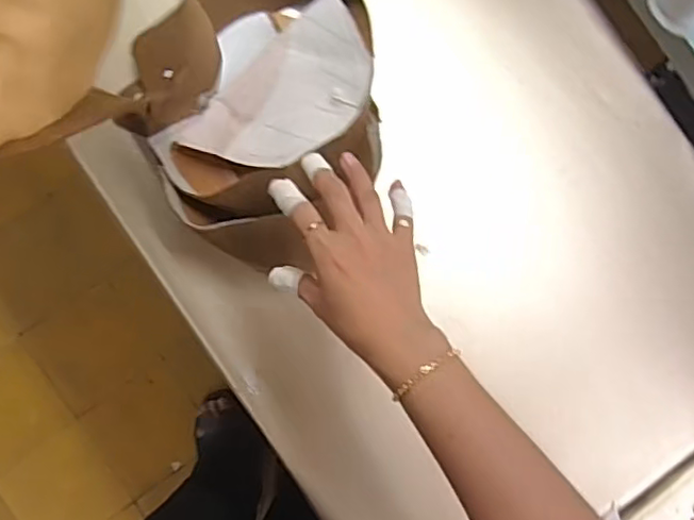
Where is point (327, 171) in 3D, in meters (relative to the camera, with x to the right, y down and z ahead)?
(-0.014, -0.064, 0.480)

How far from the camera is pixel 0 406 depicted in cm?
128.2

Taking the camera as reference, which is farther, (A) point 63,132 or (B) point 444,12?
(B) point 444,12

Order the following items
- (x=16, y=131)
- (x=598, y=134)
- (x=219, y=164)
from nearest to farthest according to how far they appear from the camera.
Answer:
(x=16, y=131), (x=219, y=164), (x=598, y=134)

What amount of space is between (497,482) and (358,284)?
15.4cm

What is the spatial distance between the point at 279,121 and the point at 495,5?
26.3 centimetres

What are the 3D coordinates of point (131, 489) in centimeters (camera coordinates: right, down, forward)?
(-41.6, 44.8, 126.5)

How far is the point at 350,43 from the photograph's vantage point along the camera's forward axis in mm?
596

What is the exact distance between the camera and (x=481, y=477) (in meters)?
0.388

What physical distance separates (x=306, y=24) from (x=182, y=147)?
6.20 inches

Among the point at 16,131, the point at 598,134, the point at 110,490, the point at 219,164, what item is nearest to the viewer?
the point at 16,131

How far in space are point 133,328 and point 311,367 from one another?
0.825 metres

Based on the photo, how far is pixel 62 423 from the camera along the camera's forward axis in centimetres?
129.4

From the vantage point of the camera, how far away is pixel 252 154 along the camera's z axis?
1.995 ft

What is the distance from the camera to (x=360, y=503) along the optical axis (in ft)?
1.989

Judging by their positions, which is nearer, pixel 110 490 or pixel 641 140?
pixel 641 140

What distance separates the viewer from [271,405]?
2.017ft

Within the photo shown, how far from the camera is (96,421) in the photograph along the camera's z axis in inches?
51.17

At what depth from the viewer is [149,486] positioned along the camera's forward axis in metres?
1.267

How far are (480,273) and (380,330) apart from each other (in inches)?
10.51

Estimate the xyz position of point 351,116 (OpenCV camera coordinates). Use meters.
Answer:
(0.006, -0.132, 0.607)

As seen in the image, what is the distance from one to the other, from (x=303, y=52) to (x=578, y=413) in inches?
17.28

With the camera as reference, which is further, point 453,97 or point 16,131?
point 453,97
